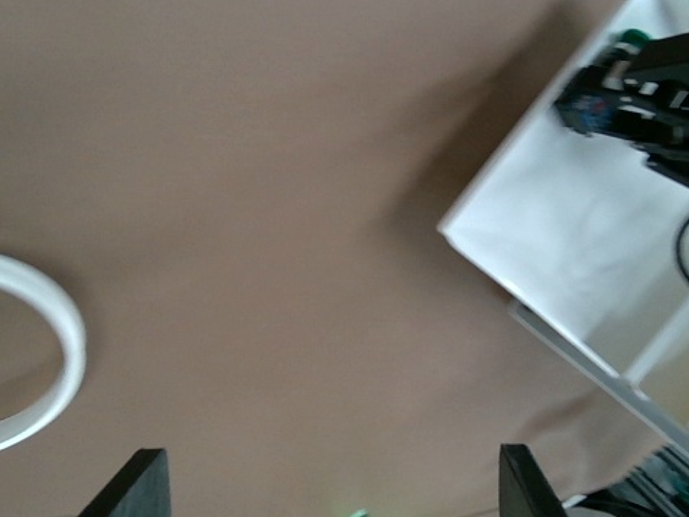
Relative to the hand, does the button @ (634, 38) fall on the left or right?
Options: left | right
right
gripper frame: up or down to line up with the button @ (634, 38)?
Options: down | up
up
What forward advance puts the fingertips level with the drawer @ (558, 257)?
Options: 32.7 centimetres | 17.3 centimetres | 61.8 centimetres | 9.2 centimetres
32.7 centimetres
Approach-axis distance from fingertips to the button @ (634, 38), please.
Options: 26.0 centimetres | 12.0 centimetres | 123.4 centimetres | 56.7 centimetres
26.0 centimetres
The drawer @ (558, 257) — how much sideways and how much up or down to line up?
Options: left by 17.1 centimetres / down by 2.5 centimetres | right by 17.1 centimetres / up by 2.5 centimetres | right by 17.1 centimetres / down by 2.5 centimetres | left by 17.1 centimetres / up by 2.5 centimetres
right by 17.1 centimetres / up by 2.5 centimetres
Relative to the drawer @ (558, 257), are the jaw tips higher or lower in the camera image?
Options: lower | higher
lower
